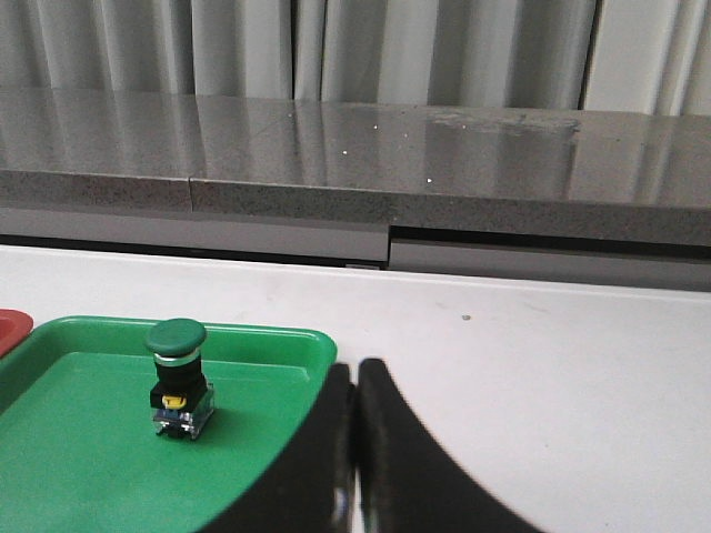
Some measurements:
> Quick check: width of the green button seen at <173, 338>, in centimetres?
It measures about 3.7 centimetres.
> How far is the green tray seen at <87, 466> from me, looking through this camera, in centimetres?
It's about 35.8 centimetres away.
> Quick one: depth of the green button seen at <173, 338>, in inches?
14.0 inches.
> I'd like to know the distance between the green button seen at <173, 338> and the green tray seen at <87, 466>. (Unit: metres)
0.101 metres or so.
